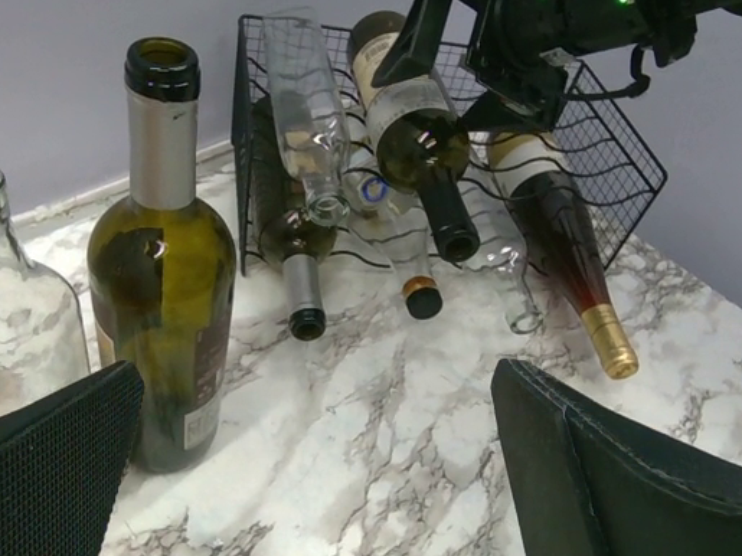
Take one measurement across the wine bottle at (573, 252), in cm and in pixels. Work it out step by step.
True size ≈ 5.8 cm
Edges: (540, 267), (596, 242)
Apparent size = √((596 − 540)² + (267 − 242)²) = 61 px
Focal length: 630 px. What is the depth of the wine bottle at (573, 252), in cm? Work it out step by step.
Depth = focal length × true size / apparent size = 630 × 5.8 / 61 = 59.9 cm
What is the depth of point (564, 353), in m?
0.582
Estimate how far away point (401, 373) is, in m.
0.527
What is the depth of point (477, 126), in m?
0.512
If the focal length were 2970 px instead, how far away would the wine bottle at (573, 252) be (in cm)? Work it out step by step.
Depth = focal length × true size / apparent size = 2970 × 5.8 / 61 = 282.4 cm
